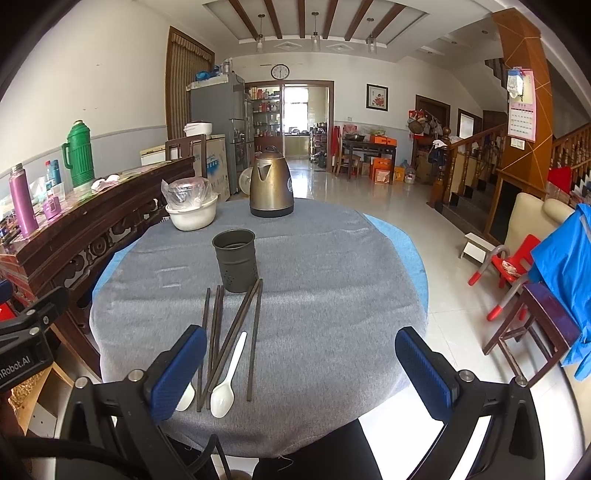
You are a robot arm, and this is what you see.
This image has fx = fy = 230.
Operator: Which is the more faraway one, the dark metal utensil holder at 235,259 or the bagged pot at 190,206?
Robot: The bagged pot
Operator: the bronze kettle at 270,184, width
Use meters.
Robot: 0.137 m
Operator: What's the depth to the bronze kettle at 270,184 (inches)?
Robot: 27.4 in
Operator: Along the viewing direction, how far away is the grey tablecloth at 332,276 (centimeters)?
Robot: 47.4 cm
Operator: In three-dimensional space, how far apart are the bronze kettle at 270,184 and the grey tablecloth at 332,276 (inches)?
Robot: 15.3 in
